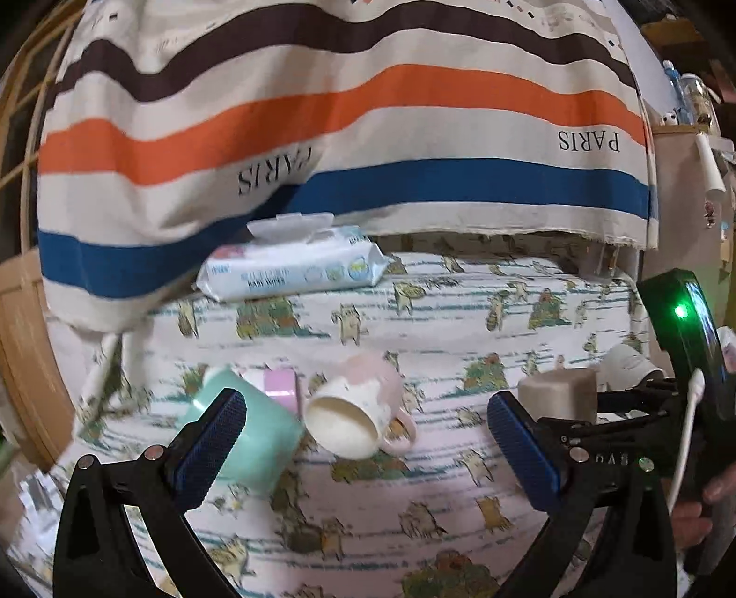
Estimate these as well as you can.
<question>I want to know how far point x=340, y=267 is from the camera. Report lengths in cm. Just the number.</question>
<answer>31.0</answer>
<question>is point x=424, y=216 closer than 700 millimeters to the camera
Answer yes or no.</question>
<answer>Yes</answer>
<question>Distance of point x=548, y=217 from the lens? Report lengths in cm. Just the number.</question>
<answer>38.9</answer>
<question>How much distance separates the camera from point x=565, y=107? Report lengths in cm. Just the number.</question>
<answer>31.9</answer>
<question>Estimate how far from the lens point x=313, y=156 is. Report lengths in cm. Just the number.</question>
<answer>35.5</answer>
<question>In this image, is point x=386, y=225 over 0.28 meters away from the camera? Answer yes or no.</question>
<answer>Yes</answer>
